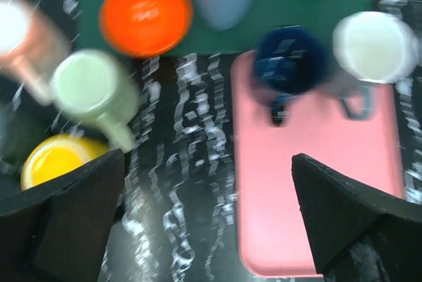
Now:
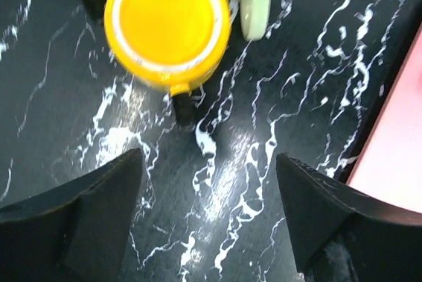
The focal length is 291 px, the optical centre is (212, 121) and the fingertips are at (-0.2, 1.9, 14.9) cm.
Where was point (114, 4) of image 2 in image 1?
[27, 173]
